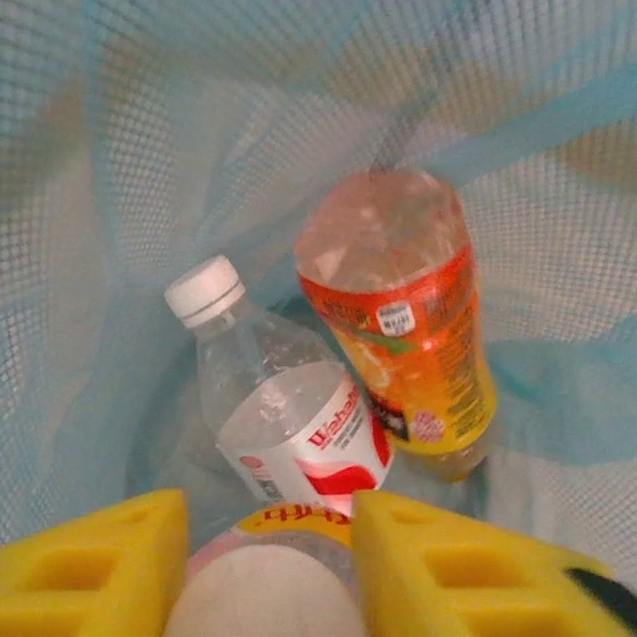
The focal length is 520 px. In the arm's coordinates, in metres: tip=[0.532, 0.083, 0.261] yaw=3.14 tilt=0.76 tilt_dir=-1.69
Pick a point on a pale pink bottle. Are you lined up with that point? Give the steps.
Pale pink bottle: at (267, 589)
Going straight down, the gripper lands at: (270, 517)
Gap right in the image ≈ -0.002 m
Gap up in the image ≈ -0.010 m
Image right, in the arm's axes = (cos(yaw), sin(yaw)) = (cos(3.14), sin(3.14)) = (-1.000, 0.002)
Image up, in the arm's axes = (-sin(yaw), cos(yaw)) = (-0.002, -1.000)
Move = gap right × image right + gap up × image up = -0.002 × (-1.000, 0.002) + (-0.010) × (-0.002, -1.000) = (0.002, 0.010) m
Target = tip + move = (0.532, 0.083) + (0.002, 0.010) = (0.534, 0.093) m
Length of the move = √(0.002² + 0.010²) = 0.010 m
Lined up (within 0.02 m)? 0.010 < 0.02, so yes
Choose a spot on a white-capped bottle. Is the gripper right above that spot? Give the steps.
White-capped bottle: at (293, 425)
Going straight down, the gripper lands at: (270, 517)
Gap right in the image ≈ 0.023 m
Gap up in the image ≈ 0.028 m
Image right, in the arm's axes = (cos(yaw), sin(yaw)) = (cos(3.14), sin(3.14)) = (-1.000, 0.002)
Image up, in the arm's axes = (-sin(yaw), cos(yaw)) = (-0.002, -1.000)
Move = gap right × image right + gap up × image up = 0.023 × (-1.000, 0.002) + 0.028 × (-0.002, -1.000) = (-0.023, -0.028) m
Target = tip + move = (0.532, 0.083) + (-0.023, -0.028) = (0.509, 0.055) m
Length of the move = √((-0.023)² + (-0.028)²) = 0.036 m
Lined up (within 0.02 m)? 0.036 ≥ 0.02, so no
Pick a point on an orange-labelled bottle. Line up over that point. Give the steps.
Orange-labelled bottle: at (405, 332)
Going straight down, the gripper lands at: (270, 517)
Gap right in the image ≈ 0.055 m
Gap up in the image ≈ 0.054 m
Image right, in the arm's axes = (cos(yaw), sin(yaw)) = (cos(3.14), sin(3.14)) = (-1.000, 0.002)
Image up, in the arm's axes = (-sin(yaw), cos(yaw)) = (-0.002, -1.000)
Move = gap right × image right + gap up × image up = 0.055 × (-1.000, 0.002) + 0.054 × (-0.002, -1.000) = (-0.055, -0.054) m
Target = tip + move = (0.532, 0.083) + (-0.055, -0.054) = (0.477, 0.029) m
Length of the move = √((-0.055)² + (-0.054)²) = 0.077 m
Lined up to begin with (within 0.02 m)? 0.077 ≥ 0.02, so no
